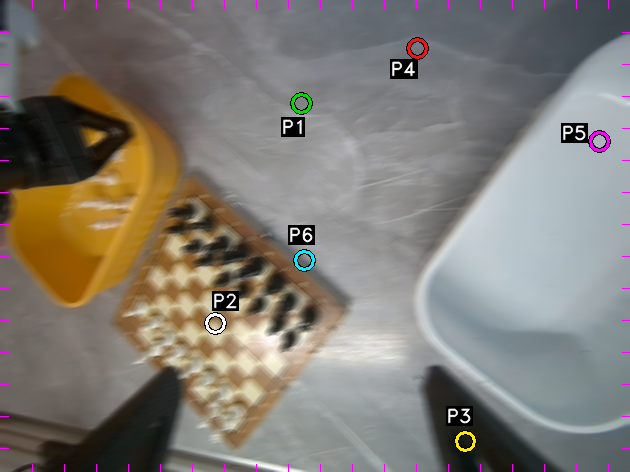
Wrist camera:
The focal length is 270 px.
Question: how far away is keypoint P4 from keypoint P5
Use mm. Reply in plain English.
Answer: Somewhere around 169 mm.

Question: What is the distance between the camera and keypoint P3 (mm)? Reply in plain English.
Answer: Roughly 77 mm.

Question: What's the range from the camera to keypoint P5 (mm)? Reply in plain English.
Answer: Its depth is about 231 mm.

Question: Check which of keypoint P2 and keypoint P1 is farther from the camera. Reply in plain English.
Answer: Keypoint P2 is further away.

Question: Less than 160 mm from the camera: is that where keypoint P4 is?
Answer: nope

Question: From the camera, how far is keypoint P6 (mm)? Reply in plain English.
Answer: 306 mm.

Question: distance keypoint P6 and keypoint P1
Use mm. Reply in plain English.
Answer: Just about 163 mm.

